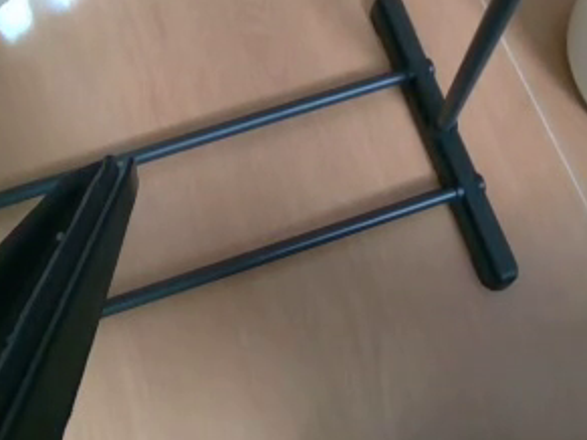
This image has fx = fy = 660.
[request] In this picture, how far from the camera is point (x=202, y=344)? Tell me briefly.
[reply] About 28.8 inches from the camera.
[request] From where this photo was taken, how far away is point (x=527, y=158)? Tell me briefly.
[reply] 30.8 inches.
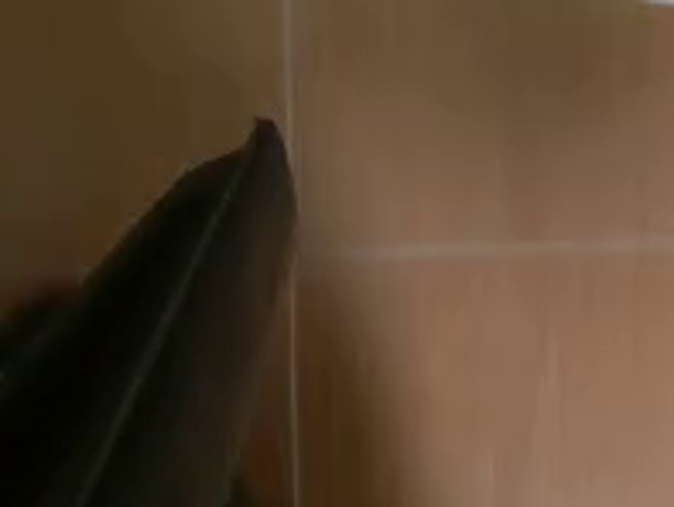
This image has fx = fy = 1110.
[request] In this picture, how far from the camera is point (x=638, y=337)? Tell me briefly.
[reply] About 26.2 inches from the camera.
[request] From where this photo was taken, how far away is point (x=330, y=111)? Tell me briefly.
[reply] 28.6 inches.
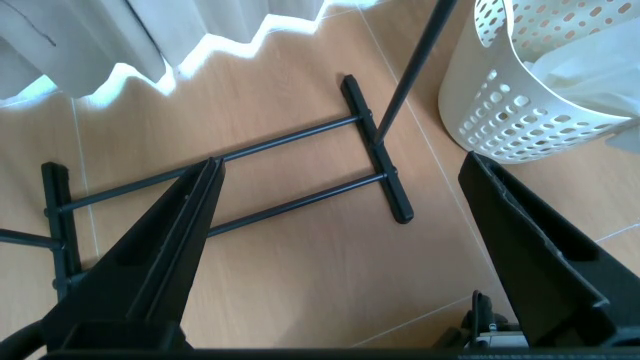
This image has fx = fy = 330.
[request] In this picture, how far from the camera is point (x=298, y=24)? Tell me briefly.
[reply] About 36.1 inches from the camera.
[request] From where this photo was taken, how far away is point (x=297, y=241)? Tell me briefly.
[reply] 28.7 inches.
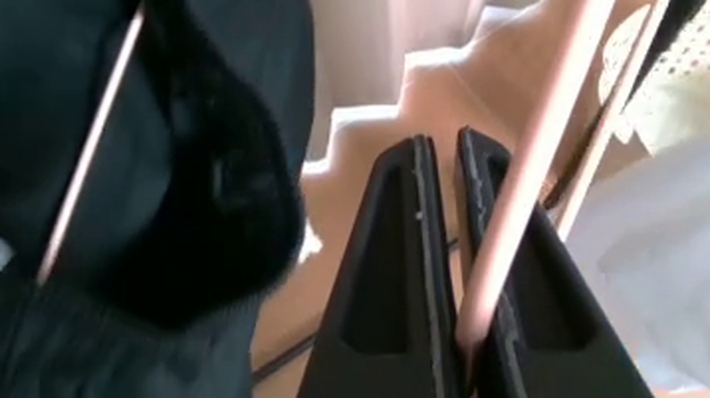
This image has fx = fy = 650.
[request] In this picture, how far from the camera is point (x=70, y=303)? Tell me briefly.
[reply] About 8.2 inches from the camera.
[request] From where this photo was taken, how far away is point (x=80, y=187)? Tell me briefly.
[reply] 10.7 inches.
